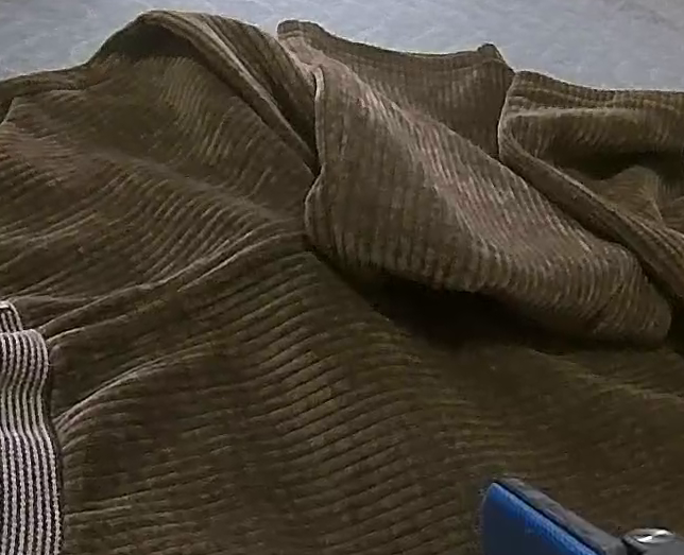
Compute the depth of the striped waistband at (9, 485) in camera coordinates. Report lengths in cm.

approx. 23.3 cm

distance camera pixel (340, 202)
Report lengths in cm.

approx. 34.2 cm

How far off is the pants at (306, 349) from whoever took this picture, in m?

approx. 0.307 m

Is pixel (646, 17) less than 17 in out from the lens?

no

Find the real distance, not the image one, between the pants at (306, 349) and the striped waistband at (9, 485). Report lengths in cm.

approx. 12.6 cm

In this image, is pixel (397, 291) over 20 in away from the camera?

no

